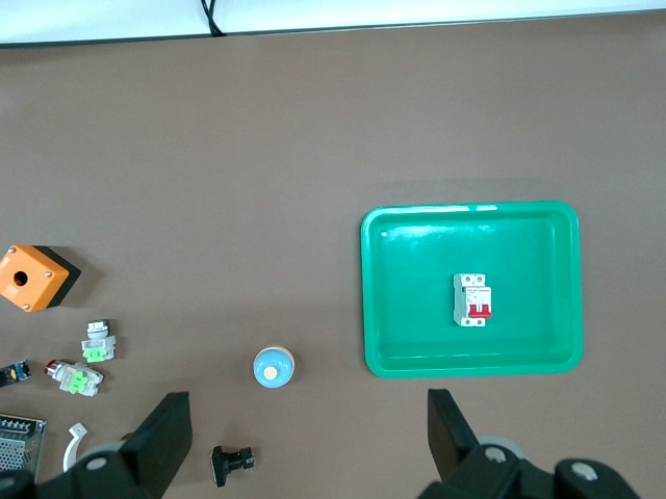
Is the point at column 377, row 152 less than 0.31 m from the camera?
No.
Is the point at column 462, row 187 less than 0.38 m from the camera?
No.
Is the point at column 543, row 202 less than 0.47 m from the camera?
No.
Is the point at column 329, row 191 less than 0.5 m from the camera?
No.
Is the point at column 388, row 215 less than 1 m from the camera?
Yes.
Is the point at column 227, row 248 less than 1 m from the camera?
Yes.
